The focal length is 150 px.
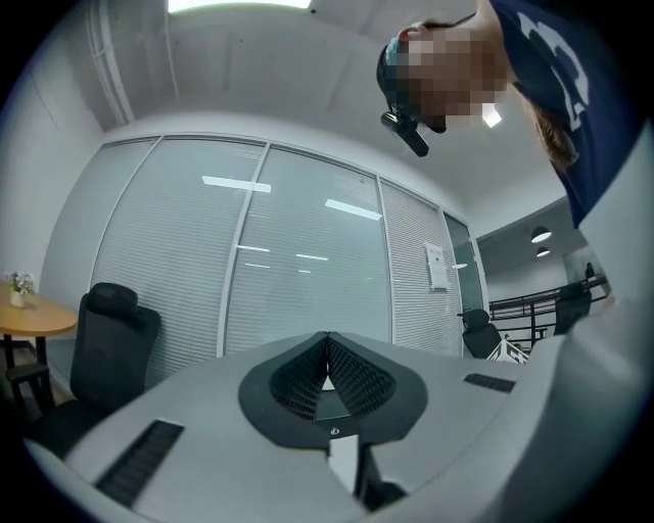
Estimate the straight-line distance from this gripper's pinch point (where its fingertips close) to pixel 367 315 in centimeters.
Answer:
97.4

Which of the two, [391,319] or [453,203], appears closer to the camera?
[391,319]

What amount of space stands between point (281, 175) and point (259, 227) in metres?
0.479

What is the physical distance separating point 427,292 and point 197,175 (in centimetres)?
209.5

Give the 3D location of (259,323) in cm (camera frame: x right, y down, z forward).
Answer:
(-36.8, 34.5, 76.1)

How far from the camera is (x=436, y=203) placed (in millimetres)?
1760

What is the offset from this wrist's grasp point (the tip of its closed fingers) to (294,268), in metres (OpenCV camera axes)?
(-0.203, -0.002, 0.805)

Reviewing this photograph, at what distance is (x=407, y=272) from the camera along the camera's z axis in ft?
4.014

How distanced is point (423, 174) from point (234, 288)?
2716 millimetres

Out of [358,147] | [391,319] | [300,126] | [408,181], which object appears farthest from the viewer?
[408,181]

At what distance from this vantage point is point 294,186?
107.7cm

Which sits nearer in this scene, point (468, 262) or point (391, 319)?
point (391, 319)

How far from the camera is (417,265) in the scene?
129.8 centimetres

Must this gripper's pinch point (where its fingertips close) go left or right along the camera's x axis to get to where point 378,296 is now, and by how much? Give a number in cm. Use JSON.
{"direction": "right", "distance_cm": 36.1}

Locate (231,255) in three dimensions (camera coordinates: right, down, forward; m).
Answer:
(-0.536, -0.021, 0.785)

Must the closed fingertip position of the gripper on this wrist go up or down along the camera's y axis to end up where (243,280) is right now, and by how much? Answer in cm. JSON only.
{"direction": "down", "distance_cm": 6.2}

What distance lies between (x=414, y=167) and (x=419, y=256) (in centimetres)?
150.9

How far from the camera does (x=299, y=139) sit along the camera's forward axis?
124.2cm

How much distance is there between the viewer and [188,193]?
77.3 cm

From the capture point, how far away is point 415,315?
1131 mm

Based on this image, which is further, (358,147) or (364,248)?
(358,147)

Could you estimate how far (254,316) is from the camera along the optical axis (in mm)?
763

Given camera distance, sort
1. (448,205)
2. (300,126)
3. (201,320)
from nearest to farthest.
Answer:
(201,320) < (300,126) < (448,205)

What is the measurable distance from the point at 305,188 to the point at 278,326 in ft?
3.175

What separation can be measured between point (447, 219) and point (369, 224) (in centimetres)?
151.9

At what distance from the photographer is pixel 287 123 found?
126.8 cm

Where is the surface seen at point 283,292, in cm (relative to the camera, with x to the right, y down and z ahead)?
(-24.9, 18.9, 85.3)
